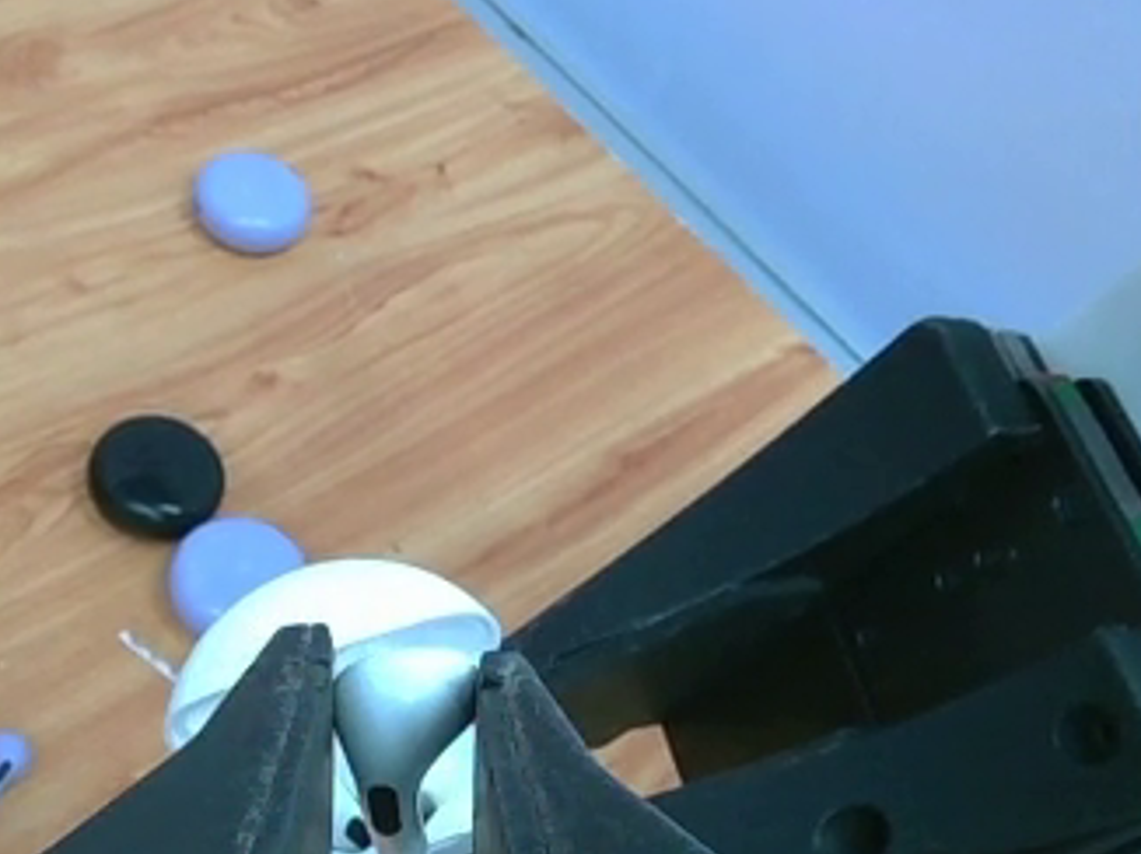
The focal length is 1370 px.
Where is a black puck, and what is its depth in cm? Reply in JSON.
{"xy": [152, 470], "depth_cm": 48.2}
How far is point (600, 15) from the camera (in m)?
0.795
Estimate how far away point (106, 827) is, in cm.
9.3
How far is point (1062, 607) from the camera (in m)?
0.182
